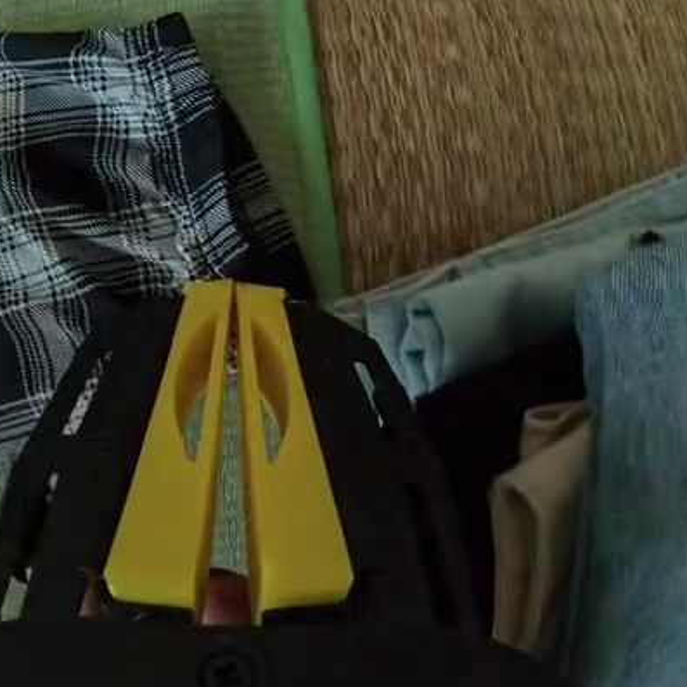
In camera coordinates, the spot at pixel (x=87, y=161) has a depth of eighteen centimetres.
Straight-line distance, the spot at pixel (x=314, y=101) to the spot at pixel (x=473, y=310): twelve centimetres.
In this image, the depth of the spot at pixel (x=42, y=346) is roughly eighteen centimetres.
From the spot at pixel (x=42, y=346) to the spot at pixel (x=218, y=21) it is seventeen centimetres.
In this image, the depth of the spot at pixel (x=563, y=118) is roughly twenty-three centimetres.
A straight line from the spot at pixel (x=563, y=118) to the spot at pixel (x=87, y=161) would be twenty-four centimetres long.
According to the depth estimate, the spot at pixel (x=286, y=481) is eight centimetres from the camera.
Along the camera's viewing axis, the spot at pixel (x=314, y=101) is twenty centimetres out.
